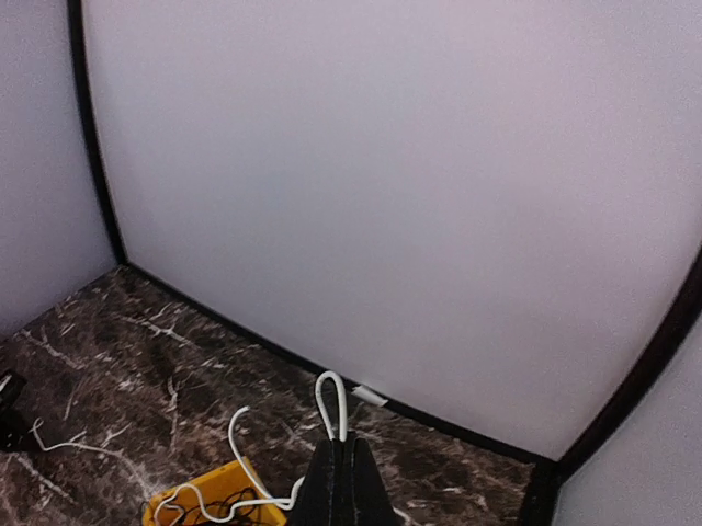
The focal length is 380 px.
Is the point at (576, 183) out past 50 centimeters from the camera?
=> no
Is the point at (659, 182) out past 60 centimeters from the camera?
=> no
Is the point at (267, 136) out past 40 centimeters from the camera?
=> yes
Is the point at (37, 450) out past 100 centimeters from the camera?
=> no
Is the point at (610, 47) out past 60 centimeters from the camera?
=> no
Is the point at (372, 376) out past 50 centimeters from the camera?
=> yes
